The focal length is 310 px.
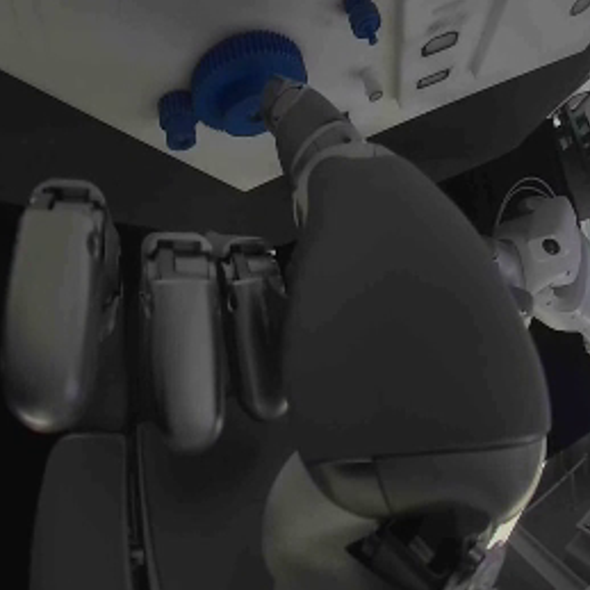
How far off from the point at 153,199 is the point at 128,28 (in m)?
0.18

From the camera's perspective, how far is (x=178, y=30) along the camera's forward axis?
0.319ft

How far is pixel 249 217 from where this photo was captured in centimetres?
39.8

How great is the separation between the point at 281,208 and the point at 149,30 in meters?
0.32

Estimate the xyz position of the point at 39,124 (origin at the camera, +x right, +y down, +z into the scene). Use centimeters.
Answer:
(-13.5, -6.3, 11.5)

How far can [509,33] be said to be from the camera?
0.14m

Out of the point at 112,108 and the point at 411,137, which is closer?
the point at 112,108

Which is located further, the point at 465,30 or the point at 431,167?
the point at 431,167

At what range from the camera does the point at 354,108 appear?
0.666 feet

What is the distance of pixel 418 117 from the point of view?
250mm

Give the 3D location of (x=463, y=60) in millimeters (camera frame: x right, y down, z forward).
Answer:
(119, -124, 164)

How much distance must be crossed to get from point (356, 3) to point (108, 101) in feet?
0.41

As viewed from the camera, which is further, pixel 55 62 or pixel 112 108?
pixel 112 108

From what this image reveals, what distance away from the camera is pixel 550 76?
0.23 meters

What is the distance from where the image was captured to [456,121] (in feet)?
0.95

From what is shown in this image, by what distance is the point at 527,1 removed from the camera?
0.358 feet

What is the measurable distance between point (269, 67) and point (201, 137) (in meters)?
0.08
